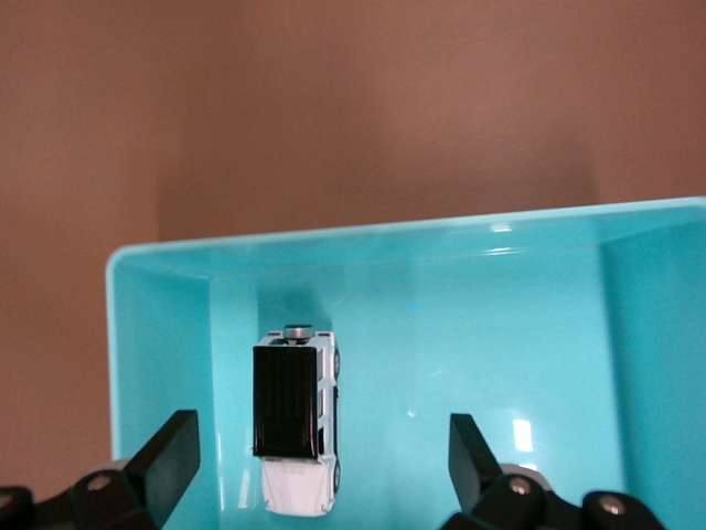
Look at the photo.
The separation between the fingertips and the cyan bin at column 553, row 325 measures eight inches.
